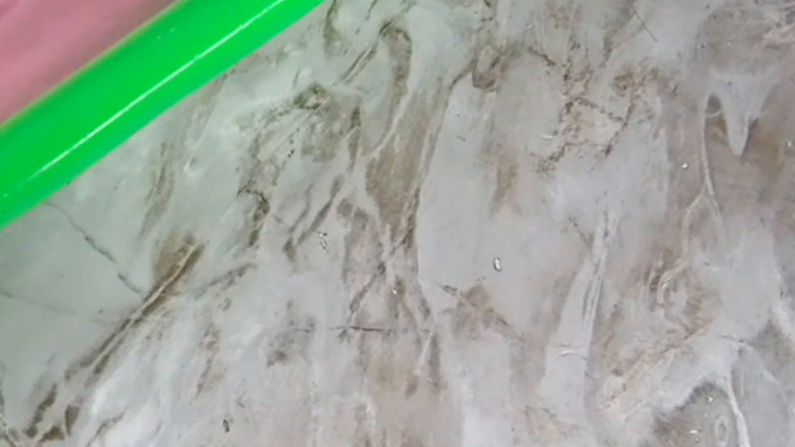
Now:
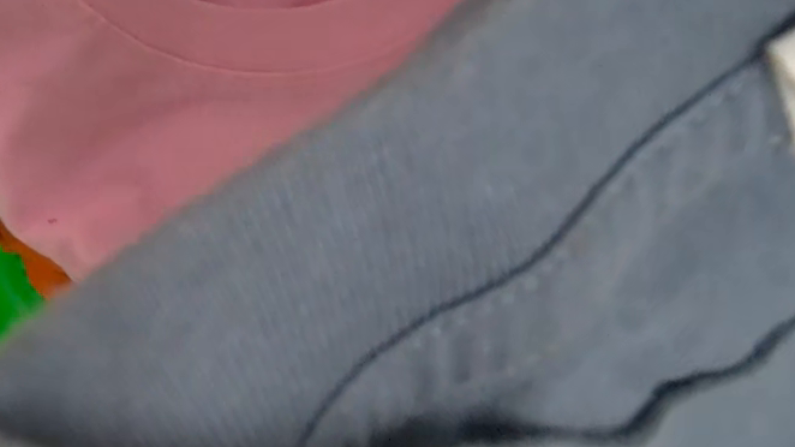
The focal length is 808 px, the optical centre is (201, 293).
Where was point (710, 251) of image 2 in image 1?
out of view
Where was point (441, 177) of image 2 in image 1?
moved
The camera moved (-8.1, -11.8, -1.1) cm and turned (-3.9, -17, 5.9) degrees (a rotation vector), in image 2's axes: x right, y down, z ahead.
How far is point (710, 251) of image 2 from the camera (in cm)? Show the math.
Same point in image 1: out of view, so can't triangulate
Depth ≈ 9.6 cm
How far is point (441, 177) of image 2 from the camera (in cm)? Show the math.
Same point in image 1: it moved, so can't triangulate
Depth ≈ 7.6 cm
